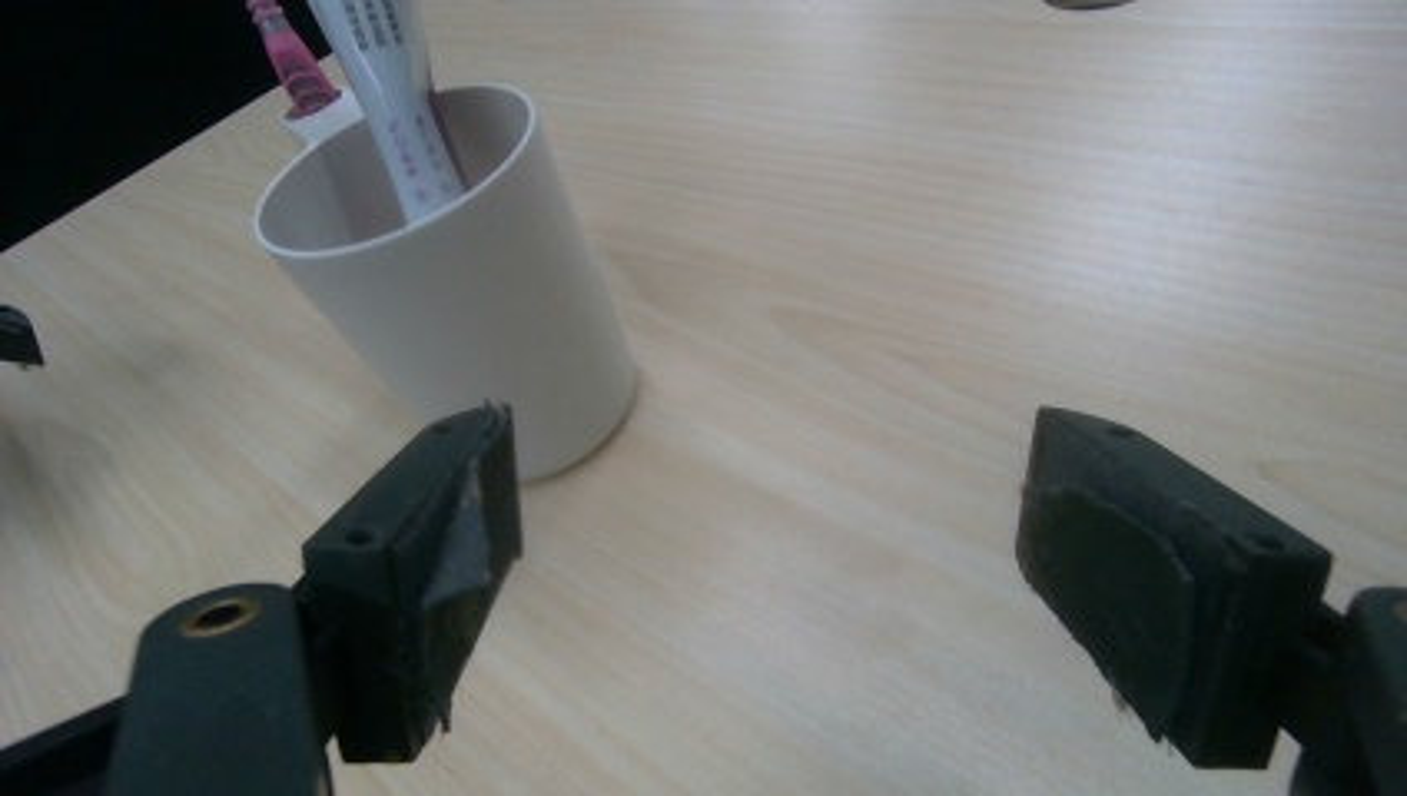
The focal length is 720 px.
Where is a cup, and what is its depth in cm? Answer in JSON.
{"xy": [459, 286], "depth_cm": 17.2}
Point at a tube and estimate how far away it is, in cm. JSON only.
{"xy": [393, 97], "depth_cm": 17.3}
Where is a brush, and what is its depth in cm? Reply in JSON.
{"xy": [287, 41], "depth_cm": 21.6}
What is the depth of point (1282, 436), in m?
0.179
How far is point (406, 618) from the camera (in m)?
0.067
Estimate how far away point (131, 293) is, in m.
0.388
